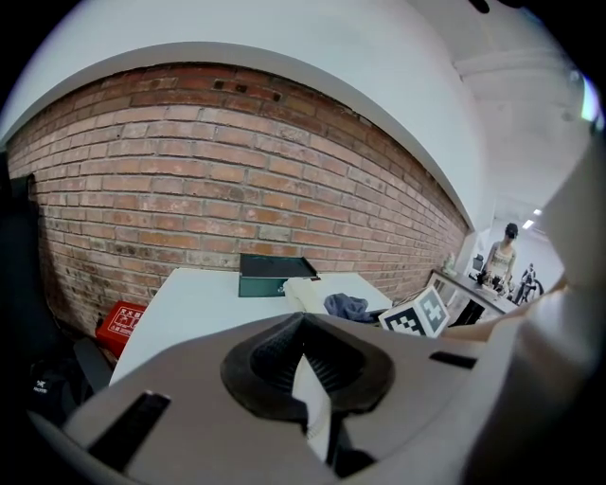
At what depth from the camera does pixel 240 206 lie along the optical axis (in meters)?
0.437

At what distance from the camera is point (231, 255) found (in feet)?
1.564

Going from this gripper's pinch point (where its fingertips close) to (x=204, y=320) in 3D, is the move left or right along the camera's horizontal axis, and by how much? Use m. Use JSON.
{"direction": "left", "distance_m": 0.243}

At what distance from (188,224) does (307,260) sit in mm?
457

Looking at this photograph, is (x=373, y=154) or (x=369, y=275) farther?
(x=369, y=275)

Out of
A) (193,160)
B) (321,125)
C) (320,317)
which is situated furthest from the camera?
(321,125)

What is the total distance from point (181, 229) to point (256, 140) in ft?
1.241

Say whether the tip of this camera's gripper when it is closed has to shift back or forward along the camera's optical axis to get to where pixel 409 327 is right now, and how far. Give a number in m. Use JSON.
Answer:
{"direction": "forward", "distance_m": 0.044}

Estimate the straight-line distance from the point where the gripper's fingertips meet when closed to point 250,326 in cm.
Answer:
5.1

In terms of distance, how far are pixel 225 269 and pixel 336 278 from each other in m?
0.463

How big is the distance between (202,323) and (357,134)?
2.657ft

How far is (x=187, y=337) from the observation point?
219mm

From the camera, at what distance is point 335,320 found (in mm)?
92

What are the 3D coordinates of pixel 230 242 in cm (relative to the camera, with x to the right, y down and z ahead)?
(-25.0, -0.1, 46.2)

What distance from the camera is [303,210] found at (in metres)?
0.517

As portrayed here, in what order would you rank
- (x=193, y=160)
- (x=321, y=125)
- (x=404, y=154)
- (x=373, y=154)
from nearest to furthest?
(x=193, y=160) < (x=321, y=125) < (x=373, y=154) < (x=404, y=154)

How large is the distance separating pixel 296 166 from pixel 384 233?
1.879 feet

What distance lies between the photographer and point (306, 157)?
1.496ft

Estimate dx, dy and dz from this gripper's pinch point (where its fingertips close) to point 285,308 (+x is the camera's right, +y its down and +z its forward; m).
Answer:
(-0.059, 0.138, 0.281)

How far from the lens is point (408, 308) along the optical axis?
159mm

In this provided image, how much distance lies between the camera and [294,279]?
37.8 cm

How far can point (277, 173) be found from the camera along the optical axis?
444mm

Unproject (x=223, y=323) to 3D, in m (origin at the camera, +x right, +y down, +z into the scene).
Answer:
(-0.188, 0.194, 0.288)

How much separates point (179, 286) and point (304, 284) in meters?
0.376

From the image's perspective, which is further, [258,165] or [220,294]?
[258,165]

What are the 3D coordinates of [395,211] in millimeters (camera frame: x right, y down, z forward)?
(503, -167, 693)

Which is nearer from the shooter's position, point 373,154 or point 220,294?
point 220,294
